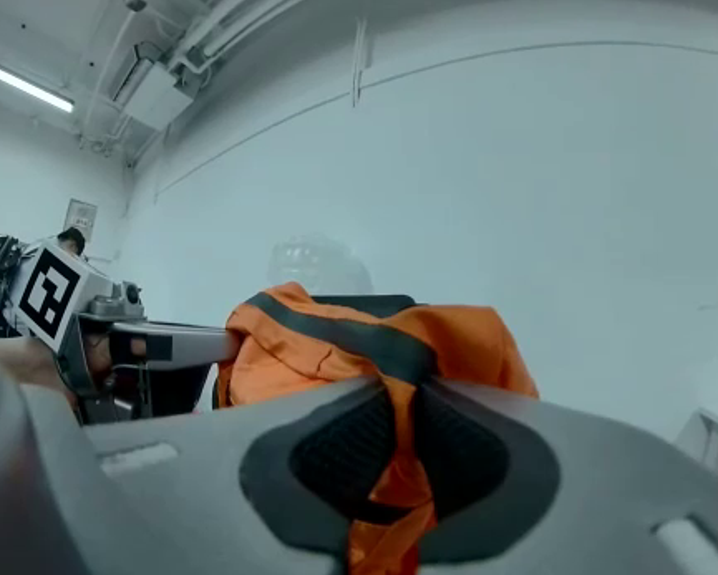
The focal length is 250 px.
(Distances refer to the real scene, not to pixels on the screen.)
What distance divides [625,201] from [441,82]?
0.856 metres

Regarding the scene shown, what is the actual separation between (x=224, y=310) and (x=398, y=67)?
158.8 centimetres

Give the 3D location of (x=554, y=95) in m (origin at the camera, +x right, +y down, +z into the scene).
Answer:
(0.696, -0.692, 0.575)

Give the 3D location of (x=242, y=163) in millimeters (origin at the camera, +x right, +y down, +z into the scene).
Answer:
(-774, -773, 1458)

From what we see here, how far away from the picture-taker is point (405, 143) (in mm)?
882

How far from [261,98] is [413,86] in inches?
47.78

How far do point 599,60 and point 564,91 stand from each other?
0.266 metres

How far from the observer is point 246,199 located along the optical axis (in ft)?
4.543

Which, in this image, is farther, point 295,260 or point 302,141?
point 302,141

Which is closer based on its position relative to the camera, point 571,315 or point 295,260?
point 571,315

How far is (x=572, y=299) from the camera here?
582mm

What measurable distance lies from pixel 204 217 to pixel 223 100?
3.913ft

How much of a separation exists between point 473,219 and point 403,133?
1.564 ft

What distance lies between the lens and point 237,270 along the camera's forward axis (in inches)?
53.48

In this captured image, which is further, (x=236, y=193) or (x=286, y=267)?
(x=236, y=193)

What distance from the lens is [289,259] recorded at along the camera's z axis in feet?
2.733

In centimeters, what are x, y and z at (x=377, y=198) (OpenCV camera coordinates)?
(6.6, -34.9, 93.4)

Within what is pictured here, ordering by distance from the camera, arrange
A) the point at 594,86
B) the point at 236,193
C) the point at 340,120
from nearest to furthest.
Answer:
the point at 594,86
the point at 340,120
the point at 236,193

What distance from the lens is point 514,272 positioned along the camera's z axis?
0.675 meters

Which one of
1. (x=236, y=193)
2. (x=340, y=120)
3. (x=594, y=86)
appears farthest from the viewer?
(x=236, y=193)

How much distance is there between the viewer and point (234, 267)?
138.2 cm

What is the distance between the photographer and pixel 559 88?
0.561 meters

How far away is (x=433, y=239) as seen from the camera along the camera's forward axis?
81.4cm
